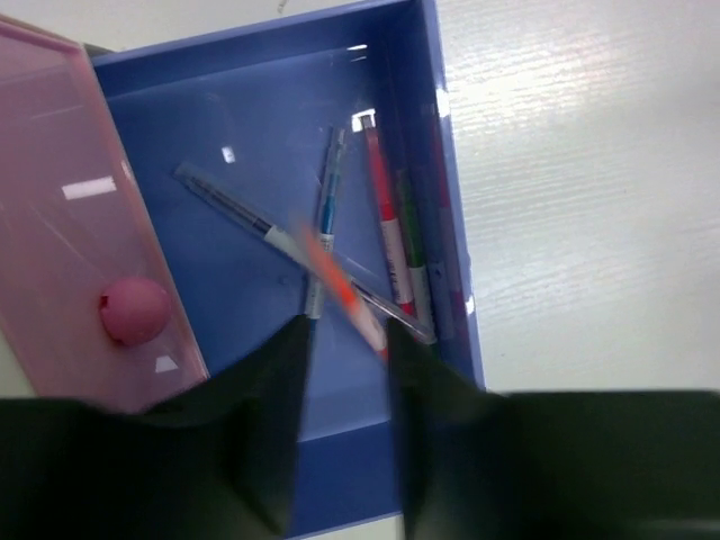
As far as I can tell, the blue pen near <329, 191> is 23.0 centimetres from the camera.
As far as I can tell, the blue container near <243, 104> is 21.4 centimetres from the camera.
To center on the blue container, the arm must translate left.
The side offset from the fingertips to the blue pen near <329, 191> works out to 1.1 centimetres to the left.
